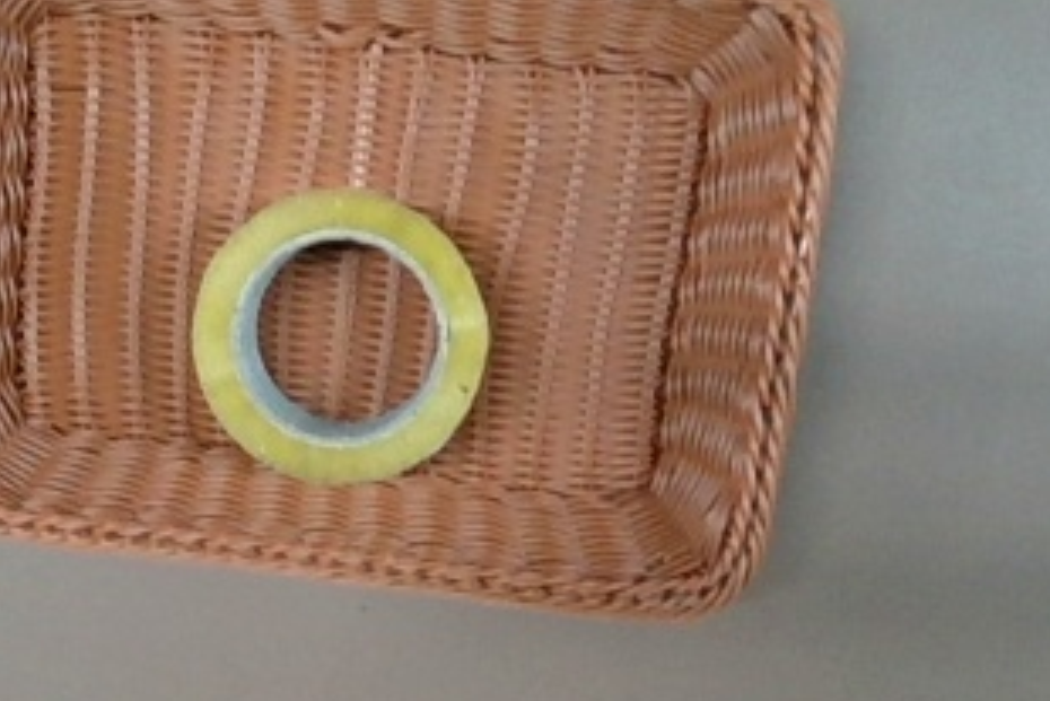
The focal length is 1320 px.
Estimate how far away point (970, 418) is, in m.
0.55
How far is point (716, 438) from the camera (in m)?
0.52
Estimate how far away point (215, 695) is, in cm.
58.9
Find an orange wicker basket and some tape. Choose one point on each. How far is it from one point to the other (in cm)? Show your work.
Orange wicker basket: pixel (133, 62), depth ≈ 53.5 cm
Tape: pixel (299, 441), depth ≈ 51.2 cm
Difference across the image ≈ 17.1 cm
Depth difference = 53.5 − 51.2 = 2.3 cm
Straight-line distance = √(difference across the image² + depth difference²) = √(17.1² + 2.3²) = 17.3 cm
